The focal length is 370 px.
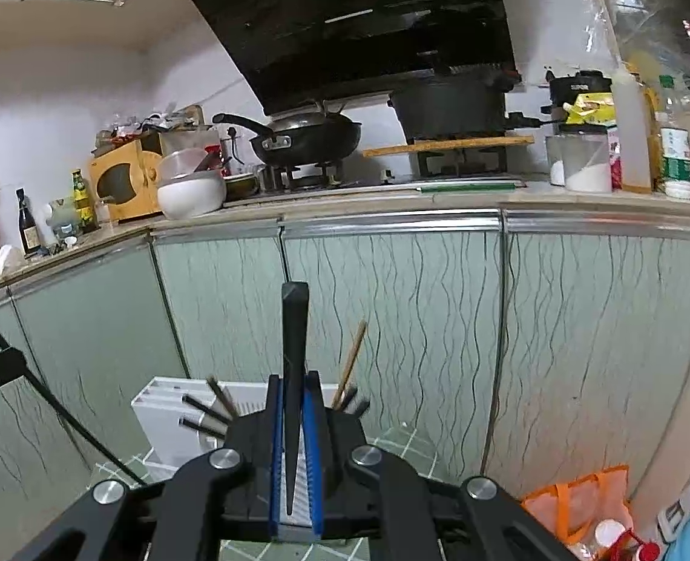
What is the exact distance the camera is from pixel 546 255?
0.559 meters

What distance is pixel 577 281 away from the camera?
54.6 cm

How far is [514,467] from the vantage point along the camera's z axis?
0.702 metres

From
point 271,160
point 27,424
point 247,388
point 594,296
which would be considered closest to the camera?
point 247,388

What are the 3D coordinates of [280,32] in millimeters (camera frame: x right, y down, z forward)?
(-171, -786, 973)

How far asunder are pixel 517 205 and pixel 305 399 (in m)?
0.574

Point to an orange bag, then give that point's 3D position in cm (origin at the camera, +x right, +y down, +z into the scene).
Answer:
(577, 503), at (46.6, 40.8, 51.3)

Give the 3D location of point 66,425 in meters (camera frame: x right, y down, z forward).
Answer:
(-0.690, 0.366, 0.690)

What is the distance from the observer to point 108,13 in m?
0.927

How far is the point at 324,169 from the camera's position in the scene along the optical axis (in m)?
1.080

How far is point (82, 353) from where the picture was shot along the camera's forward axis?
756 millimetres

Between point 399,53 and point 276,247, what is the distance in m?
0.719

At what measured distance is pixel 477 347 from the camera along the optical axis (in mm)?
674

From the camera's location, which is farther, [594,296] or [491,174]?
[491,174]

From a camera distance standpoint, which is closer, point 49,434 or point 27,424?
point 27,424

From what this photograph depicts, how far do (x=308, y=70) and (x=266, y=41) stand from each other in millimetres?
174

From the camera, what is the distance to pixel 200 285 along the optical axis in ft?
3.054

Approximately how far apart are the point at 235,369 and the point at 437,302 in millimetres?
602

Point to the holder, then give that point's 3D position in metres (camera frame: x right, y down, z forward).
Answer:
(165,425), at (-0.195, 0.161, 0.356)
